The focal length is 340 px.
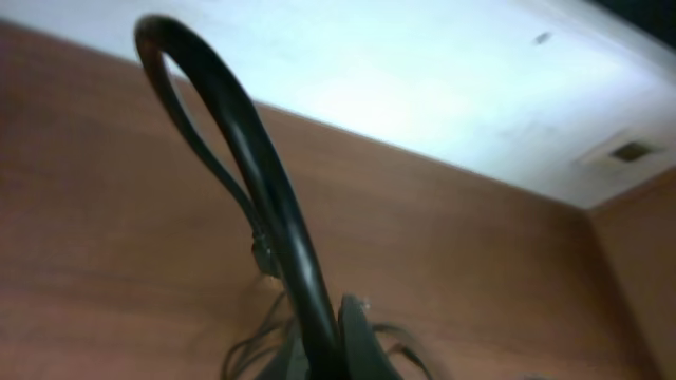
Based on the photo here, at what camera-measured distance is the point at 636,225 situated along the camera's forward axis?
88.8 cm

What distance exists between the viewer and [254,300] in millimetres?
484

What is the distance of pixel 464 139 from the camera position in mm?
773

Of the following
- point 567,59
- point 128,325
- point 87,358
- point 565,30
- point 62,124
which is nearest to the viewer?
point 87,358

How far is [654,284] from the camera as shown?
81.9 cm

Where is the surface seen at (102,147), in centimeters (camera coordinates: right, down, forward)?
(-35.4, -6.5, 51.0)

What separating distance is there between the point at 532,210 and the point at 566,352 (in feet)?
1.135

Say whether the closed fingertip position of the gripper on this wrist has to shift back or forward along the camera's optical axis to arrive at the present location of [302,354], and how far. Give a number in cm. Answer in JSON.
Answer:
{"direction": "back", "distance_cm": 3.3}

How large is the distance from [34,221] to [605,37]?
892 millimetres

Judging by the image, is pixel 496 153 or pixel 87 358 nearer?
pixel 87 358

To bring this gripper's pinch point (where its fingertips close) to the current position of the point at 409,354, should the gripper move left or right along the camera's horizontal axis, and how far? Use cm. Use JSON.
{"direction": "right", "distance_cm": 11.1}

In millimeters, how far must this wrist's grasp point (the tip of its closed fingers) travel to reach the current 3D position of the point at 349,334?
26

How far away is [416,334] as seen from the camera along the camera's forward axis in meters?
0.559

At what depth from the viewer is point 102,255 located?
1.430 feet

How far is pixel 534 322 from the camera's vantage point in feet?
2.234

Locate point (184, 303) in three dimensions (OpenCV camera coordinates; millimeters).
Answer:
(-202, 147, 445)

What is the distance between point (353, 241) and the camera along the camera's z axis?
605 mm

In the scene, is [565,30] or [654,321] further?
[654,321]

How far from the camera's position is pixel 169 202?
0.509 meters

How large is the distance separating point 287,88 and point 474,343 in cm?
57.9

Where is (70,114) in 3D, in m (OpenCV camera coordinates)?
(-0.409, -0.116, 0.516)

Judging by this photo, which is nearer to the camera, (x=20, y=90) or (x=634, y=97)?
(x=20, y=90)

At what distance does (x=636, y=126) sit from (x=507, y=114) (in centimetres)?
28.7

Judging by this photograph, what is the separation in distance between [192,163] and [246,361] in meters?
0.314

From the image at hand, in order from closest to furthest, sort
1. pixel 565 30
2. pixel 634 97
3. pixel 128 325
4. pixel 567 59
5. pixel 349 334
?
pixel 349 334, pixel 128 325, pixel 565 30, pixel 567 59, pixel 634 97

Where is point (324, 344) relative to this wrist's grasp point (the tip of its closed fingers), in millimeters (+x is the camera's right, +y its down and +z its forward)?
(-2, -4, -30)

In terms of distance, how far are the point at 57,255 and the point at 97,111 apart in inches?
9.51
